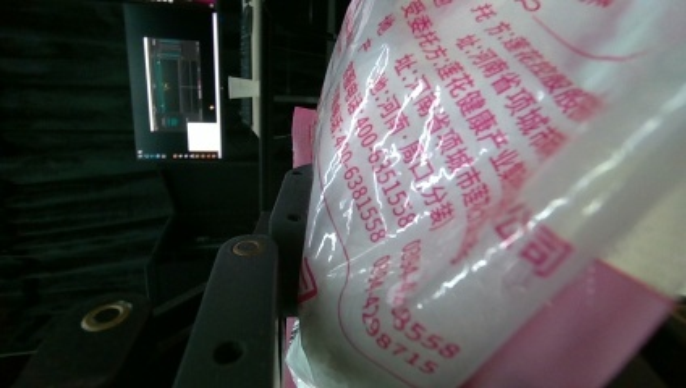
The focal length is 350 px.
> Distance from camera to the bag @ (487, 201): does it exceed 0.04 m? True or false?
True.
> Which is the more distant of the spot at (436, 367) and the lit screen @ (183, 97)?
The lit screen @ (183, 97).
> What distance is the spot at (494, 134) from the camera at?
Roughly 0.064 m.
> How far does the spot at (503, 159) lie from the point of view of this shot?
Roughly 0.062 m.
